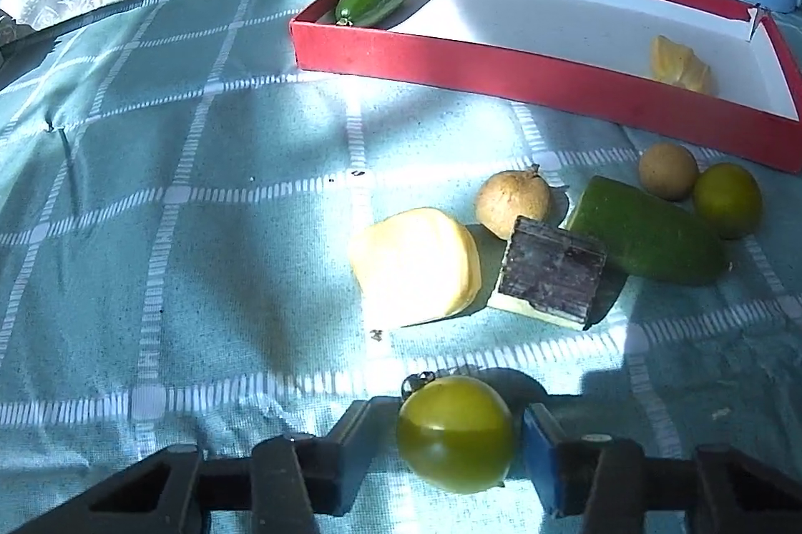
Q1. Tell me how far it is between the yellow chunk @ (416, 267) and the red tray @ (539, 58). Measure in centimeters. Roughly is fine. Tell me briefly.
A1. I'd say 14 cm.

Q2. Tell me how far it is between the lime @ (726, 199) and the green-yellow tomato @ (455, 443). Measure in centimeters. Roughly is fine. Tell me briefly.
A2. I'd say 16 cm.

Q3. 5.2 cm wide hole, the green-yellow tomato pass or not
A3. yep

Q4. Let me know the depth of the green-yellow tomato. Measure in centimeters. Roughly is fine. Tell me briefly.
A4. Depth: 13 cm.

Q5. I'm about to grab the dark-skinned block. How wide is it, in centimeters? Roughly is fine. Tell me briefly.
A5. roughly 3 cm

